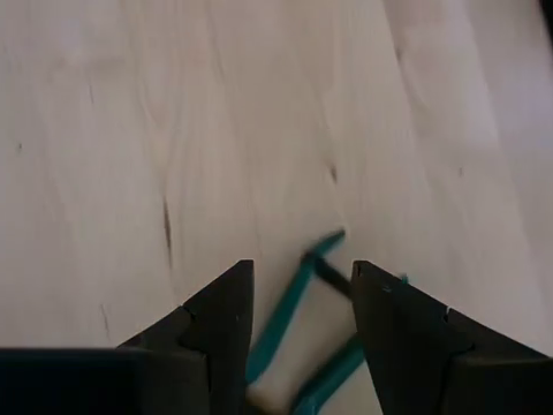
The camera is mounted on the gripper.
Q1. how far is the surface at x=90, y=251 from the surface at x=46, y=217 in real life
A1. 2.8 centimeters

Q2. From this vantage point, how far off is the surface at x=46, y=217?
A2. 18.0 centimeters

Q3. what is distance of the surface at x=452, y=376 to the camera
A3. 5.9 centimeters

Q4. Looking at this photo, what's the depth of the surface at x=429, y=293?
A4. 19.9 centimeters

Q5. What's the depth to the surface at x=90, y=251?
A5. 18.1 centimeters

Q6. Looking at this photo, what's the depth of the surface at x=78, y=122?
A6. 18.6 centimeters

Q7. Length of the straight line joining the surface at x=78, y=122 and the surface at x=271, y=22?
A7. 11.4 centimeters

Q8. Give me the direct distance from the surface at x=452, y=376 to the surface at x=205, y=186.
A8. 15.2 centimeters

